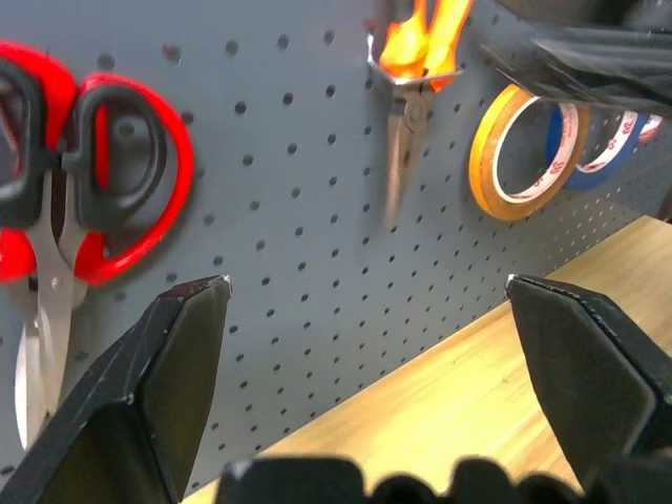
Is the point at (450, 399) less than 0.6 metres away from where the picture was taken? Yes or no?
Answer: yes
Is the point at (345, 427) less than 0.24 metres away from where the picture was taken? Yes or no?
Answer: no
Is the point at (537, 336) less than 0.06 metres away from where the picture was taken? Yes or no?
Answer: no
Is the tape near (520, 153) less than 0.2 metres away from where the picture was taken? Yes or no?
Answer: no
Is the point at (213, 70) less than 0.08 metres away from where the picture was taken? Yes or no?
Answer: no
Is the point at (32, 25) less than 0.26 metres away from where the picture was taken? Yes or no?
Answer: yes
